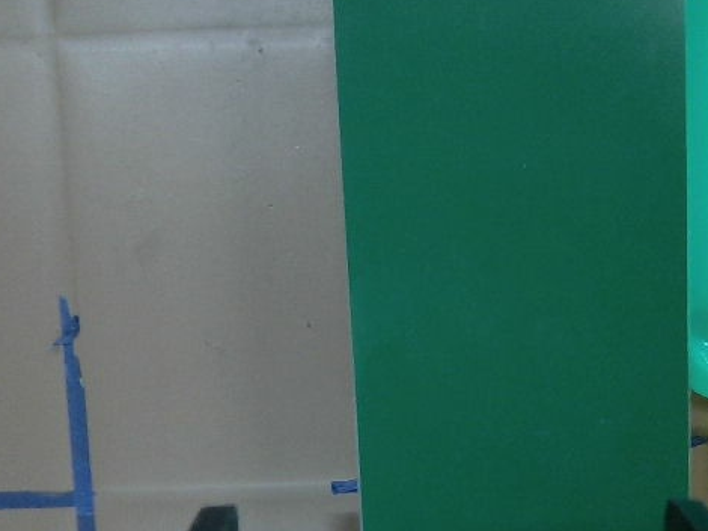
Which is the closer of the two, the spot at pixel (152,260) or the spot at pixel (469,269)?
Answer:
The spot at pixel (469,269).
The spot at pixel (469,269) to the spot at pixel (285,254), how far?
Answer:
0.117 m.
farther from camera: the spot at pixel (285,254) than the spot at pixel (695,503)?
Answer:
Yes.
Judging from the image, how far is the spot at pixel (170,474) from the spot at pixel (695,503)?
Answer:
0.315 m.
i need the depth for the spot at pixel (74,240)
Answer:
0.385 m.
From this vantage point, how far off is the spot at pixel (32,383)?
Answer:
0.394 m.
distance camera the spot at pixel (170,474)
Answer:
0.394 m.
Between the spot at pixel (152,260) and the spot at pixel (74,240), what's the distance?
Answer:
0.043 m.
